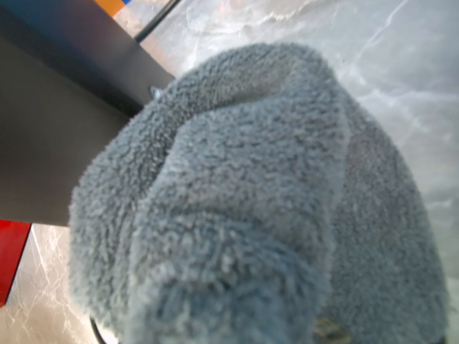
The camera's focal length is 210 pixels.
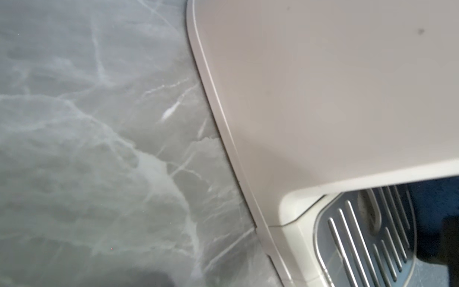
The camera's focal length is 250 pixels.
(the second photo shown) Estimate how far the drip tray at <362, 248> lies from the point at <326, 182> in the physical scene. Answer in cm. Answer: 6.2 cm.
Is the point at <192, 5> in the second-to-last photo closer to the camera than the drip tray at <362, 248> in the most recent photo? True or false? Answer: False.
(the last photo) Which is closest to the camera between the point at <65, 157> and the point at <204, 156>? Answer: The point at <65, 157>.
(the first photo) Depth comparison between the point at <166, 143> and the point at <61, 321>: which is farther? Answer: The point at <61, 321>.
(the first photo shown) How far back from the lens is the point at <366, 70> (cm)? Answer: 13.4 cm.
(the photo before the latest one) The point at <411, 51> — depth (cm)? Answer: 12.7 cm.
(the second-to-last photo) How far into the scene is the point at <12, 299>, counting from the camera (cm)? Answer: 22.1 cm.
